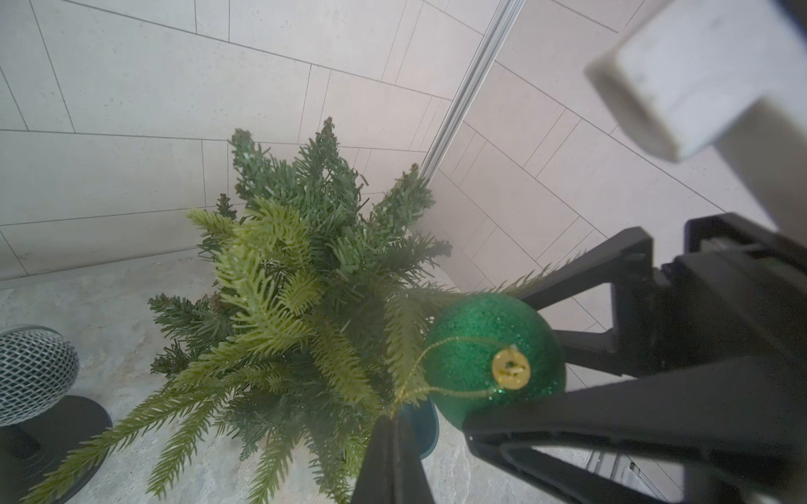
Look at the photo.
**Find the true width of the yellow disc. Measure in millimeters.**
Around 13 millimetres across.

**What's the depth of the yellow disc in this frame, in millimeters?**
Close to 99 millimetres.

